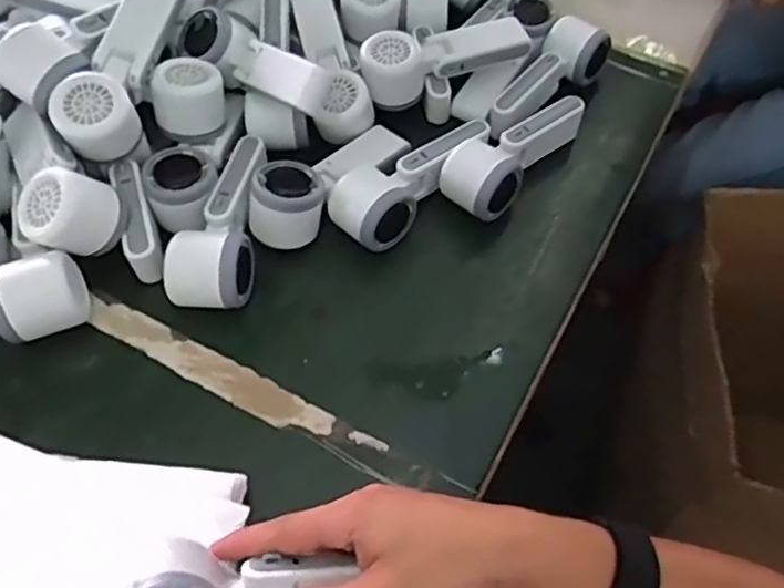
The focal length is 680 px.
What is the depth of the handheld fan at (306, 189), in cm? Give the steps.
Edge pixels: (260, 242), (383, 126)
True span ≈ 14.5 cm
Span in the image = √((383 - 260)² + (242 - 126)²) = 169 px
Distance = focal length · true span / span in the image = 680 · 14.5 / 169 = 58.3 cm
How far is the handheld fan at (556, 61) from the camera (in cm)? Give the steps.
Edge pixels: (586, 22), (496, 139)
True span ≈ 14.8 cm
Span in the image = √((586 - 496)² + (139 - 22)²) = 148 px
Distance = focal length · true span / span in the image = 680 · 14.8 / 148 = 68.0 cm
